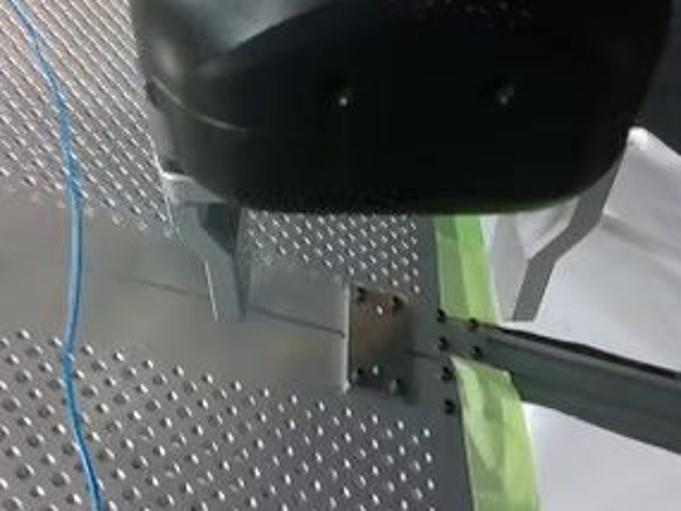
### Let me know the depth of the point at column 204, row 440.
A) 724 mm
B) 179 mm
C) 286 mm
D) 455 mm
D

### How far does the point at column 383, row 442 lie from the point of view of this shot?
A) 2313 mm
B) 500 mm
C) 1076 mm
D) 4975 mm
B

### From the camera, how far is the point at column 567, row 280?
A) 702 mm
B) 394 mm
A

### Which lies at the greater depth: the point at column 118, row 373 or the point at column 326, row 275?
A) the point at column 326, row 275
B) the point at column 118, row 373
A

### Quick check: how far is the point at column 383, row 442 from the point at column 567, row 280?
A) 295 mm
B) 530 mm
A

### How far into the scene is the point at column 166, row 368, counting from the camera?
A) 231 mm
B) 481 mm
B

### How much is the distance from the point at column 204, row 440 to the point at column 326, row 275?
A) 701 mm
B) 361 mm
C) 186 mm
C

### What's the depth to the point at column 438, row 488?
A) 312 mm
B) 198 mm
C) 126 mm
D) 491 mm
D

